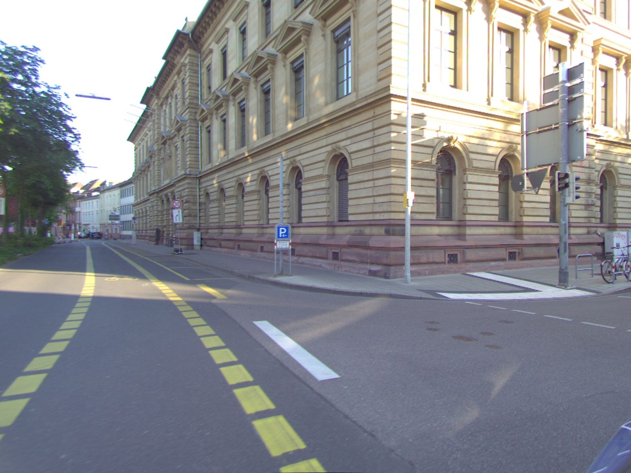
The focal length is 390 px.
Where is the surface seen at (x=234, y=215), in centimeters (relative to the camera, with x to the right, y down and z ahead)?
(-509, -131, 2459)

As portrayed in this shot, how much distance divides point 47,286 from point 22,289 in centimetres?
62

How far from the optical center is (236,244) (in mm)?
24013

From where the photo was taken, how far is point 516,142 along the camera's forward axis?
48.1 feet

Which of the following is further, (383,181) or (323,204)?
(323,204)

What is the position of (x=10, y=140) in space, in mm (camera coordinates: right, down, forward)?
(-12971, -3949, 16728)

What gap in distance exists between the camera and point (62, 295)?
9308 mm

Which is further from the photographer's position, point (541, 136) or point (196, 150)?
point (196, 150)

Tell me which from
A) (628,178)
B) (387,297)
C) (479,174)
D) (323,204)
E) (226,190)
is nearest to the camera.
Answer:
(387,297)

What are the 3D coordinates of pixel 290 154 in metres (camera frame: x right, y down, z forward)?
(-1.14, -3.65, 18.10)

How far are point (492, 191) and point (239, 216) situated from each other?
1516cm

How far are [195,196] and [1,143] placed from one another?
14908mm

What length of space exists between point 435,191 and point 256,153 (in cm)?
1133

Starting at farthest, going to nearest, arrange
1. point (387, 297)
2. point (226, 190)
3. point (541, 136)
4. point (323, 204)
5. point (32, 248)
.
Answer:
point (32, 248), point (226, 190), point (323, 204), point (541, 136), point (387, 297)

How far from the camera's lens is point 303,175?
56.2 feet

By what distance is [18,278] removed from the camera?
1243 cm

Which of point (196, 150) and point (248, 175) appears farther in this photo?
point (196, 150)

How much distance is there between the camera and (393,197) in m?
12.4

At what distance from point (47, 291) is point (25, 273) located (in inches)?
216

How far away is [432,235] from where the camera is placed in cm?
1299

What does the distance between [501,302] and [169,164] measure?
3454 centimetres

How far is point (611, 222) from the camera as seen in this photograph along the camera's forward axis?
18.9 m

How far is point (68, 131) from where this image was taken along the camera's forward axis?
17353 mm
